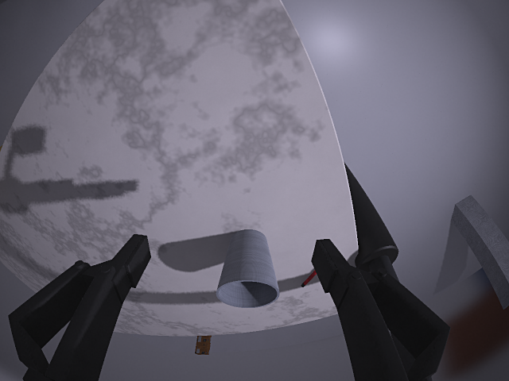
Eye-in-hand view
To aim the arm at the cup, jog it 0.8 inches right and 4.1 inches down.
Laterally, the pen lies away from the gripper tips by 5.8 inches right.
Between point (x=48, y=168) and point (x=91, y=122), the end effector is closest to point (x=91, y=122).
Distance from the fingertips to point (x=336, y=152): 7.6 inches.
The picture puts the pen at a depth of 15.2 inches.
